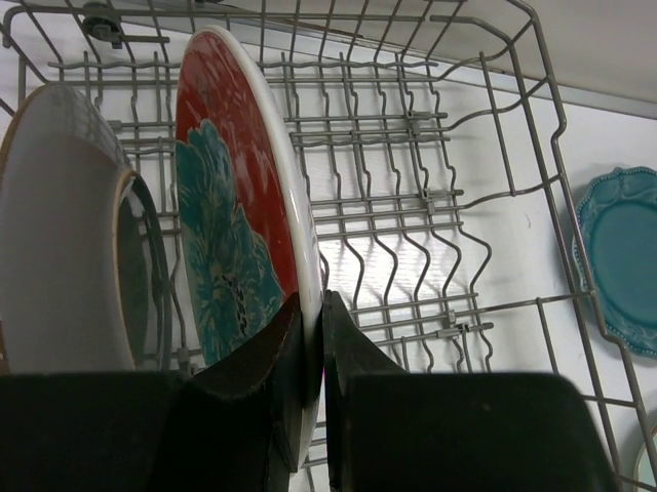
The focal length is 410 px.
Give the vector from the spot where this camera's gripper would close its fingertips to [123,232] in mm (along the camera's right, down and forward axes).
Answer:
(-93, -27, 42)

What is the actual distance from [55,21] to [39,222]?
33.4 cm

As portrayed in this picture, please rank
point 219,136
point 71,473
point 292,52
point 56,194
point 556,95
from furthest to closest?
point 292,52 > point 556,95 > point 219,136 > point 56,194 > point 71,473

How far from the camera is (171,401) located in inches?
1.27

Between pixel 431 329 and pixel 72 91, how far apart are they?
0.312 metres

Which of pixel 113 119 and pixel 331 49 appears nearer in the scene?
pixel 113 119

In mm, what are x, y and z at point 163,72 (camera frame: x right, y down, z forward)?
(-153, -162, 368)

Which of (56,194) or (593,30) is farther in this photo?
(593,30)

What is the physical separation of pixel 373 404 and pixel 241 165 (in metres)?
0.155

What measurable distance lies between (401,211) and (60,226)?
0.949 ft

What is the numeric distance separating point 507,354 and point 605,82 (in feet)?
1.174

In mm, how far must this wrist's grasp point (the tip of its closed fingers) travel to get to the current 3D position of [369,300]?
216

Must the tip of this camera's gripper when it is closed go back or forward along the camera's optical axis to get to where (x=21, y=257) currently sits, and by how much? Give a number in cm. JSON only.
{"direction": "back", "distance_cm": 2.1}

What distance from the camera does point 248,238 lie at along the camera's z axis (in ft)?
0.601

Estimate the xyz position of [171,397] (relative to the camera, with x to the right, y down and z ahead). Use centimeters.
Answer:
(-1.3, 1.2, 3.3)

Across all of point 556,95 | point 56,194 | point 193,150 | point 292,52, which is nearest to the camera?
point 56,194

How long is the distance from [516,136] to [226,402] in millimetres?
466

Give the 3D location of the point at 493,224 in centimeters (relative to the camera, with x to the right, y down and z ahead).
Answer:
(16.3, -2.4, 40.6)

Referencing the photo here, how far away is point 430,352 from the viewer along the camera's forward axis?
360 mm

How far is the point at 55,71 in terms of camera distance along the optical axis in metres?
0.352

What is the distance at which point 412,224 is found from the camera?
0.384m

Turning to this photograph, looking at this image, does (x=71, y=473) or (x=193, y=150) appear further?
(x=193, y=150)

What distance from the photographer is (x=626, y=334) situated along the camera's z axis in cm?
38.7

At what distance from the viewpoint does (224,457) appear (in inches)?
1.62

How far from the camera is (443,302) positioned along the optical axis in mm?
372

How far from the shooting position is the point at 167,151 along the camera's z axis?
35.1 centimetres

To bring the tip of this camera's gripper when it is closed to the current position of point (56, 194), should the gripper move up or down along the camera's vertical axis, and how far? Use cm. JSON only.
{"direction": "up", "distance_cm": 3.9}
